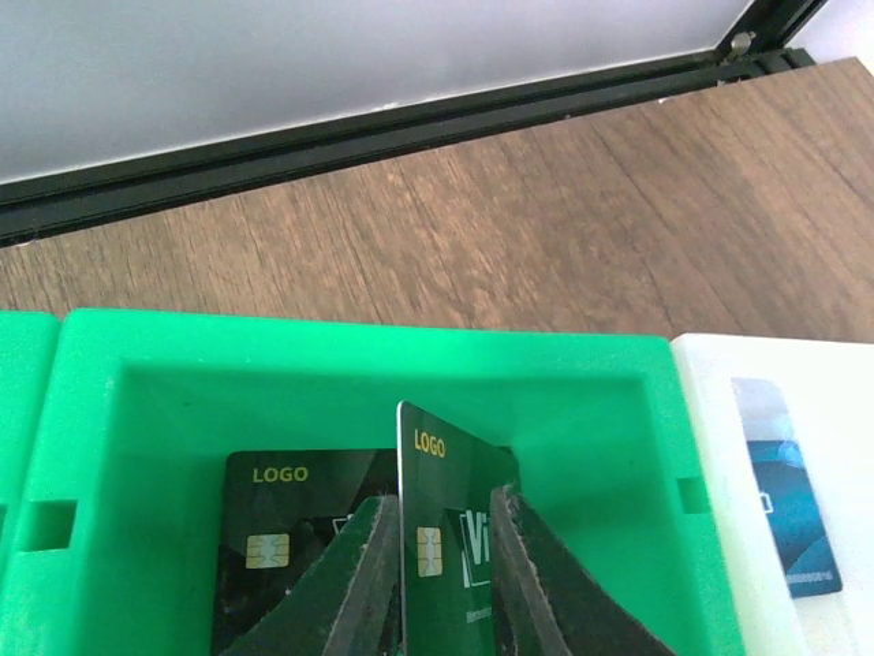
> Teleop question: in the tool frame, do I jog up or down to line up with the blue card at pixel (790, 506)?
down
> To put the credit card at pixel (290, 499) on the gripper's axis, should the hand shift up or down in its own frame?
down
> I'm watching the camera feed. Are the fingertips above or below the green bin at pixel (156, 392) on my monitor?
below
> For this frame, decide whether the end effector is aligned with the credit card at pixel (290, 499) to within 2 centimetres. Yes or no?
no
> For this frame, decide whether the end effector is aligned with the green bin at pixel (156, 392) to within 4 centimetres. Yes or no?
no
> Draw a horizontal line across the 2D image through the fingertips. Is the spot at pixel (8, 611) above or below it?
below
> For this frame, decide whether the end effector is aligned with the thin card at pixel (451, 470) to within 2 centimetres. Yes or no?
yes
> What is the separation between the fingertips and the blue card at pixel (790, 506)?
~16.4 centimetres
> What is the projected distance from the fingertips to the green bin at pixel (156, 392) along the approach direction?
~1.3 centimetres
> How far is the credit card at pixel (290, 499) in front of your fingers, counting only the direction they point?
~4.6 centimetres
